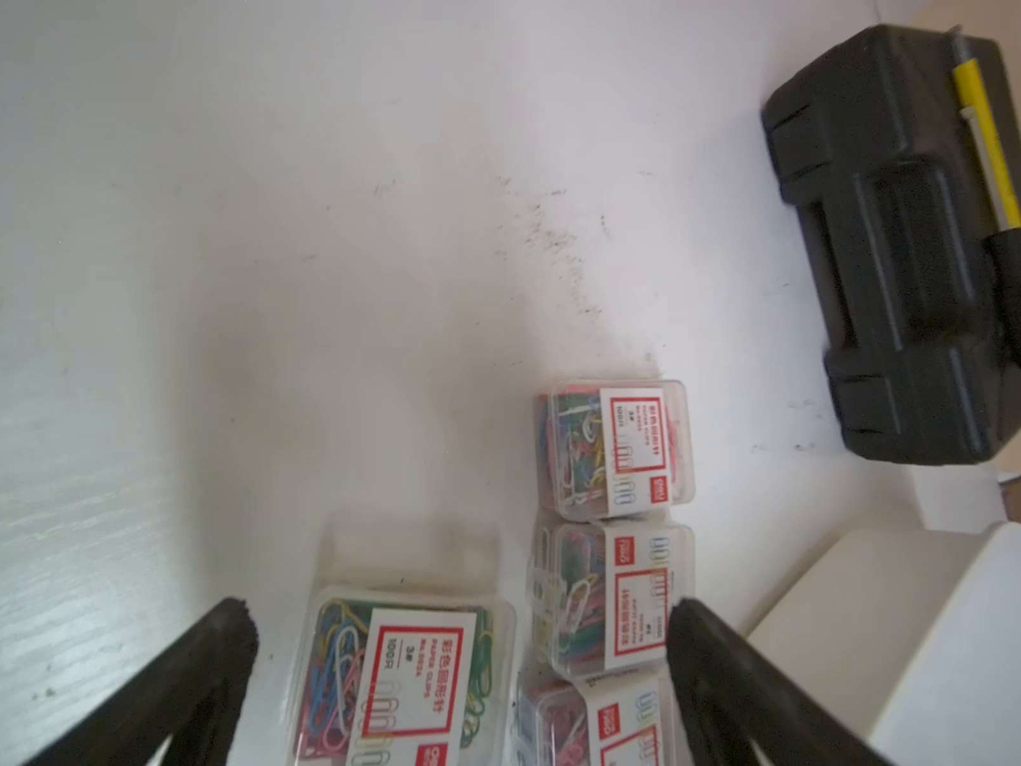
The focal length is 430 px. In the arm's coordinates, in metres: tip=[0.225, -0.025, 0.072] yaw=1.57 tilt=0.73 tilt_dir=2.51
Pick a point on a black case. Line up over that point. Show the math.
Black case: pixel (937, 387)
Going straight down, the gripper lands at: (379, 551)
Offset right in the picture: about 0.295 m
Offset up in the picture: about 0.059 m
Picture right, in the arm's axes = (cos(yaw), sin(yaw)) = (cos(1.57), sin(1.57)) = (0.001, 1.000)
Picture up, in the arm's axes = (-sin(yaw), cos(yaw)) = (-1.000, 0.001)
Move = offset right * picture right + offset up * picture up = 0.295 * (0.001, 1.000) + 0.059 * (-1.000, 0.001) = (-0.059, 0.295) m
Goal = tip + move = (0.225, -0.025) + (-0.059, 0.295) = (0.166, 0.270) m
Distance to move = sqrt((-0.059)^2 + 0.295^2) = 0.301 m
Already lined up (within 0.02 m)? 0.301 >= 0.02, so no
